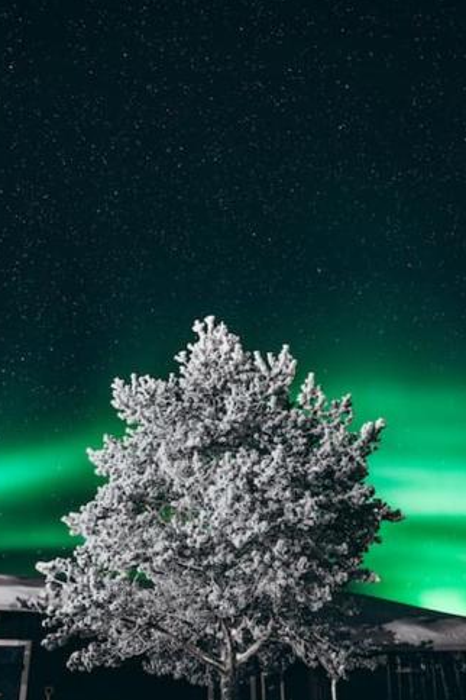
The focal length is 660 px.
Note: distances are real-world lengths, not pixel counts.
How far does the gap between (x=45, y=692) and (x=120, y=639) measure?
133 inches

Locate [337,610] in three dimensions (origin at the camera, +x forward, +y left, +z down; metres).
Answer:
(14.55, -2.33, 5.82)

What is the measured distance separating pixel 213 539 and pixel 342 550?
8.67 feet

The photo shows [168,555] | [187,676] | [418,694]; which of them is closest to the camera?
[168,555]

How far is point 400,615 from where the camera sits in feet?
67.0

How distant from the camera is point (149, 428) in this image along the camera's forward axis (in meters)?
14.8

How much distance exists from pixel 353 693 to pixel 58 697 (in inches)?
339

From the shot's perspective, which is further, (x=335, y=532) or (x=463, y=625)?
(x=463, y=625)

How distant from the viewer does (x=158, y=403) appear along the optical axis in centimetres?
1494

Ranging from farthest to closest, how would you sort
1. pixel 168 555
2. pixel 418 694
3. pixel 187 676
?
pixel 418 694
pixel 187 676
pixel 168 555

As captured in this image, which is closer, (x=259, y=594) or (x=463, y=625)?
(x=259, y=594)

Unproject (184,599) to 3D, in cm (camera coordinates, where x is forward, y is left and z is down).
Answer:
(1337, 99, 509)

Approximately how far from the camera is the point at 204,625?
13.8m

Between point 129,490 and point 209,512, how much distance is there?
1857 millimetres

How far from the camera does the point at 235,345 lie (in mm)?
15959

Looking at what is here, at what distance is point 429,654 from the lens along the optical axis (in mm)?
20682

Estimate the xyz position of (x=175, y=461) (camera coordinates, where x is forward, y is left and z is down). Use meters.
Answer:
(14.26, 1.23, 2.43)

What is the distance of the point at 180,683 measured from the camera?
16.9 m

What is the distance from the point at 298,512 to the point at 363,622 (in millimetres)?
8162

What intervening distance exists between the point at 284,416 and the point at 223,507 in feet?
8.71

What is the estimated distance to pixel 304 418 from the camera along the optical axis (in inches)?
588

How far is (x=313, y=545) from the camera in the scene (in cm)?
1331

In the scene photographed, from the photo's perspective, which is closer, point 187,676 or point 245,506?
point 245,506
